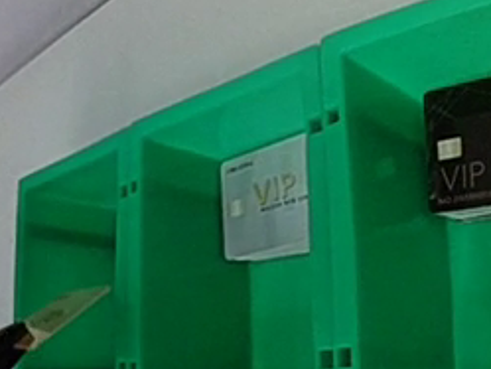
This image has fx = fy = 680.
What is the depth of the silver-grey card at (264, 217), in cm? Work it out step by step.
Physical span ≈ 5.9 cm
Edge pixels: (263, 147), (266, 262)
Span in pixels = √((266 − 263)² + (262 − 147)²) = 115 px
Depth = focal length × physical span ÷ span in pixels = 680 × 5.9 ÷ 115 = 34.9 cm
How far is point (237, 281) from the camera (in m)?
0.366
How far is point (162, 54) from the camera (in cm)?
46.1
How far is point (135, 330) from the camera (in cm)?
31.8
